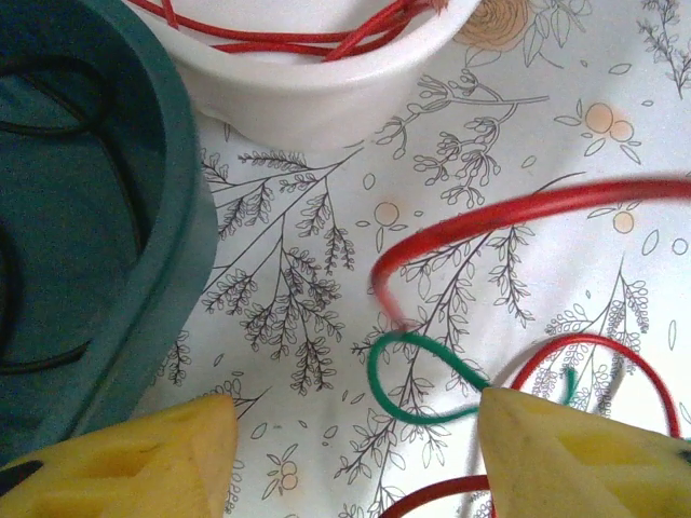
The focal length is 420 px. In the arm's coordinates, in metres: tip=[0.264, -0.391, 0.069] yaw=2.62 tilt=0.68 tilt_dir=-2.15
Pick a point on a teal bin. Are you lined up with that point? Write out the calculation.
Teal bin: at (84, 194)
Spot straight below the gripper: (349, 394)
Error right in the image: about -0.090 m
Error up in the image: about 0.067 m
Image right, in the arm's axes = (cos(yaw), sin(yaw)) = (cos(2.62), sin(2.62)) = (-0.867, 0.498)
Image up, in the arm's axes = (-sin(yaw), cos(yaw)) = (-0.498, -0.867)
Move = error right * image right + error up * image up = -0.090 * (-0.867, 0.498) + 0.067 * (-0.498, -0.867) = (0.045, -0.103) m
Target = tip + move = (0.264, -0.391) + (0.045, -0.103) = (0.309, -0.494) m
Length of the move = sqrt(0.045^2 + (-0.103)^2) = 0.112 m
Lined up (within 0.02 m)? 0.112 >= 0.02, so no
